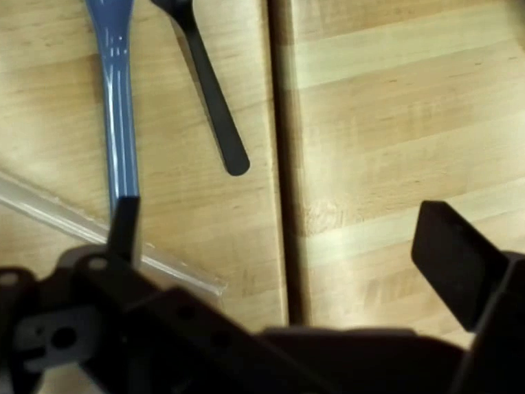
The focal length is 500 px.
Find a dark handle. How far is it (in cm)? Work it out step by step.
Position in the image: (235, 157)
Opposite edges: (188, 16), (240, 175)
Size in pixels = sqrt((240 - 188)^2 + (175 - 16)^2) = 167 px
Physical size: about 9.8 cm
Depth = focal length * physical size / size in pixels = 500 * 9.8 / 167 = 29.3 cm
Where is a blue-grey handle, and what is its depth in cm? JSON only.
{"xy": [113, 46], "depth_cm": 25.3}
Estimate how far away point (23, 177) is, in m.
0.278
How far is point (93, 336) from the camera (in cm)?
11.6
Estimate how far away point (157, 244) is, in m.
0.316
